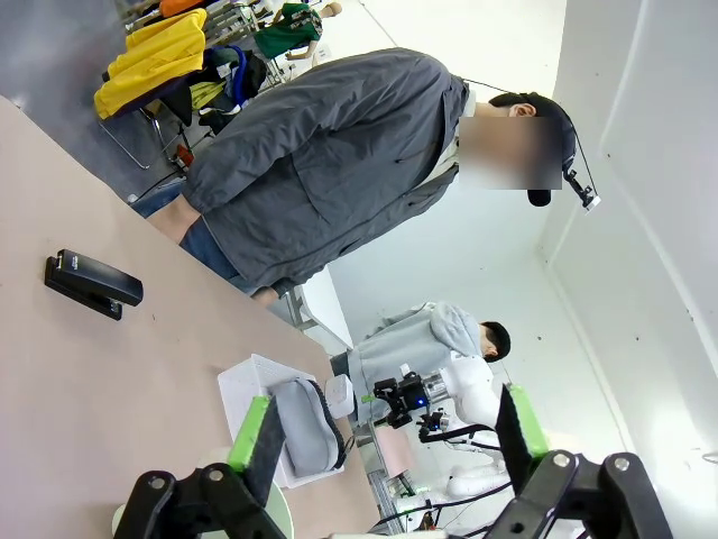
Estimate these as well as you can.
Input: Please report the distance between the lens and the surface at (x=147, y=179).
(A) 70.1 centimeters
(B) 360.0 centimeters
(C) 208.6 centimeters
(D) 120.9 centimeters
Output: (C)
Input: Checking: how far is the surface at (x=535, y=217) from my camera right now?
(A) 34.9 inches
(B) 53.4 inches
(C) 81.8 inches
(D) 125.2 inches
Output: (D)
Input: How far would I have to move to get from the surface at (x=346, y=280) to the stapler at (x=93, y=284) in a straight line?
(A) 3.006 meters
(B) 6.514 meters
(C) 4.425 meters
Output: (A)
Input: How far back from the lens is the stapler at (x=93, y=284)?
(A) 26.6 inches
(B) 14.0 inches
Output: (B)
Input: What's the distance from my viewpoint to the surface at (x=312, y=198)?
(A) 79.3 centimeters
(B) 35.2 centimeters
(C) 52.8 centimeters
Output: (A)
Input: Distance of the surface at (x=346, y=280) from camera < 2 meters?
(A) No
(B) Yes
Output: (A)
